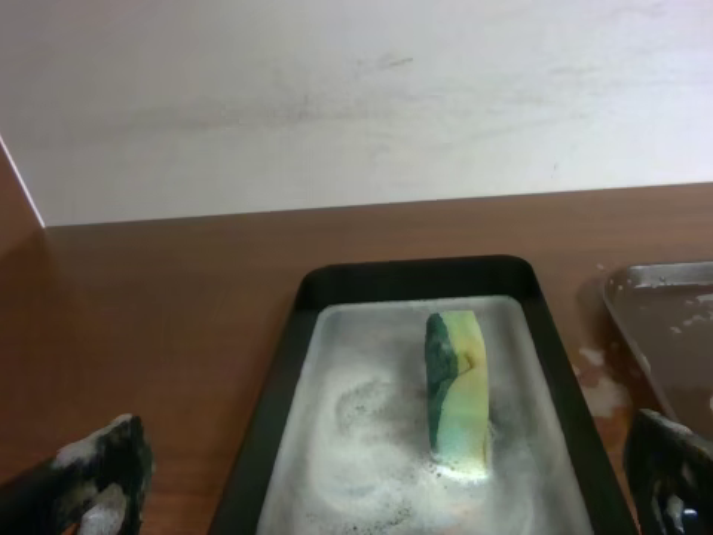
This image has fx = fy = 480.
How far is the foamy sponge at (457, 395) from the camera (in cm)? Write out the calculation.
Actual size ≈ 10.1 cm
Edge pixels: (453, 311), (461, 473)
Size in the image = sqrt((461 - 453)^2 + (473 - 311)^2) = 162 px
Depth = focal length * actual size / size in the image = 480 * 10.1 / 162 = 29.9 cm
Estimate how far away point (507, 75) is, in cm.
54.1
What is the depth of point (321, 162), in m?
0.607
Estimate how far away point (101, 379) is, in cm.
38.1
